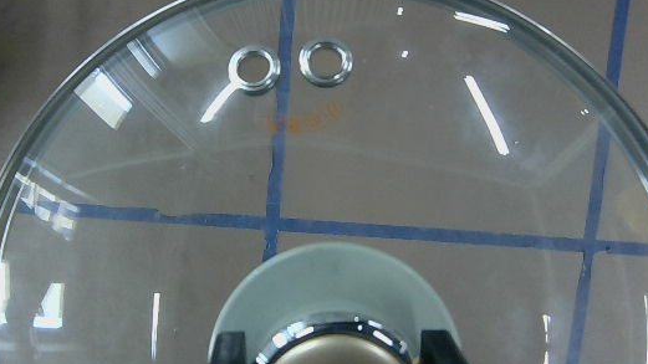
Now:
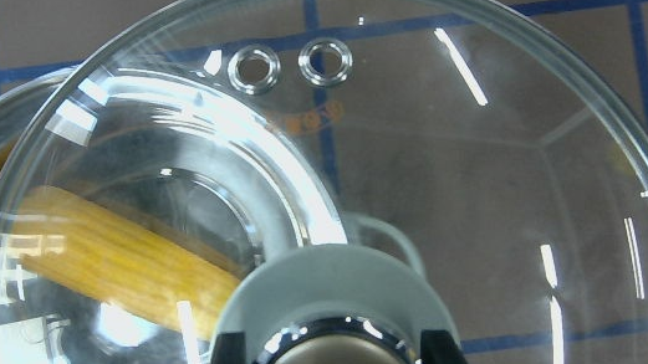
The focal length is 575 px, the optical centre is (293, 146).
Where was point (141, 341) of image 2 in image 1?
out of view
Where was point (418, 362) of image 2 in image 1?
moved
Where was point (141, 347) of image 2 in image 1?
out of view
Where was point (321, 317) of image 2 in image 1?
moved
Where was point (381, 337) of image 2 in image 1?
moved
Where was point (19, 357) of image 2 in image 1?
out of view
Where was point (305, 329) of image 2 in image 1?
moved
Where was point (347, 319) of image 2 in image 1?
moved
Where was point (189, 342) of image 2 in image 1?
out of view
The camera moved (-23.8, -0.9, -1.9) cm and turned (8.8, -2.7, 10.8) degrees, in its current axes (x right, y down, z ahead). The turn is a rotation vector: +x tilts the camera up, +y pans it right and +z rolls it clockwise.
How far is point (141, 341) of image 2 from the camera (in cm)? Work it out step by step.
In image 1: out of view, so can't triangulate
Depth ≈ 24.0 cm
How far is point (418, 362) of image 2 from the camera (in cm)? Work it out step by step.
In image 1: it moved, so can't triangulate
Depth ≈ 14.0 cm
